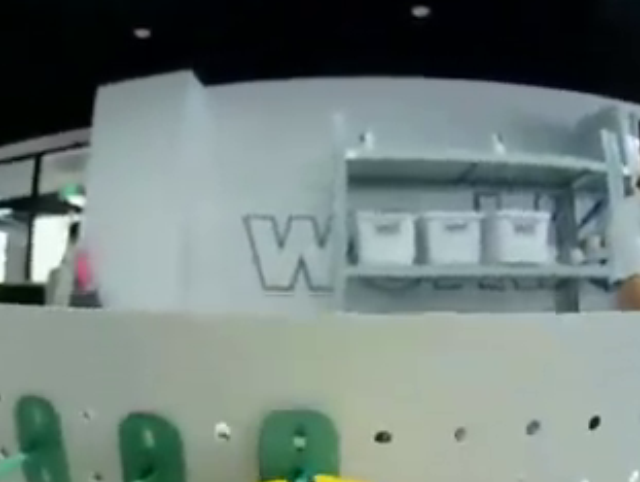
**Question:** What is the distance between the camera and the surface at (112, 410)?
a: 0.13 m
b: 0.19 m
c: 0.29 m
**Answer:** a: 0.13 m

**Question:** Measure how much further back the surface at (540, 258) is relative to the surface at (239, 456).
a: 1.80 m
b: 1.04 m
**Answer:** a: 1.80 m

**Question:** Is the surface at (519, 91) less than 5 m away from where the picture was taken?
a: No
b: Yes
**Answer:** b: Yes

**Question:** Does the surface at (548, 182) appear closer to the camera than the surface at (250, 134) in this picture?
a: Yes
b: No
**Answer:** a: Yes

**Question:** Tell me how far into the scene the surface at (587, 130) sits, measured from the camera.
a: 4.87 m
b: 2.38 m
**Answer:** b: 2.38 m

